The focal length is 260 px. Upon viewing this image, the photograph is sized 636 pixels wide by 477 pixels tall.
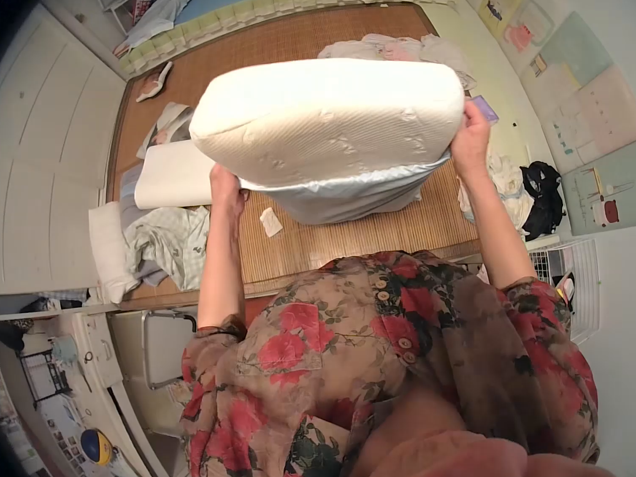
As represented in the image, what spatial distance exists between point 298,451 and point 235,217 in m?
0.372

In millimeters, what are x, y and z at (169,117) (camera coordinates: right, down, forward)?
(-707, -553, 970)

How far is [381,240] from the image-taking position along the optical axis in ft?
2.948

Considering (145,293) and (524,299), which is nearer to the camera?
(524,299)

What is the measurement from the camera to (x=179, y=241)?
0.921 meters

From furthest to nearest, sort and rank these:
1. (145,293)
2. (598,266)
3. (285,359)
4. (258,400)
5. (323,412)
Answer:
(145,293) → (598,266) → (285,359) → (258,400) → (323,412)

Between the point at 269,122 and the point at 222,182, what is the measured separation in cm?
19.3

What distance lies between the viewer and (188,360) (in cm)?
30.9

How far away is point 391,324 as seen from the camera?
22.9cm

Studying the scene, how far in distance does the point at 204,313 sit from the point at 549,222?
1124 mm

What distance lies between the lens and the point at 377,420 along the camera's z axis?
0.487ft

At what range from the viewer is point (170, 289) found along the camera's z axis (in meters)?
0.999

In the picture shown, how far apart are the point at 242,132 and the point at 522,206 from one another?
97.0 cm

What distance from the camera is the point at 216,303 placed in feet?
1.281

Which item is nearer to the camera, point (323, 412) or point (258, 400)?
point (323, 412)

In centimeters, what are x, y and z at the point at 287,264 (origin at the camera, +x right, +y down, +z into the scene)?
(-10.9, 9.2, 93.7)

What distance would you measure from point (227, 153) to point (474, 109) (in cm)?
33.6

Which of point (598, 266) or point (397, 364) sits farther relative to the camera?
point (598, 266)

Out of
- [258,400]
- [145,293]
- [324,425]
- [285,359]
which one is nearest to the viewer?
[324,425]

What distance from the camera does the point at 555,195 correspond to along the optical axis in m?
0.686

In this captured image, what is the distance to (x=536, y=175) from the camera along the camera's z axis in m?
0.742

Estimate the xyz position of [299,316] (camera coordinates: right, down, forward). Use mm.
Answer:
(-21, 81, 263)

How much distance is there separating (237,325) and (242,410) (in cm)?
20.0
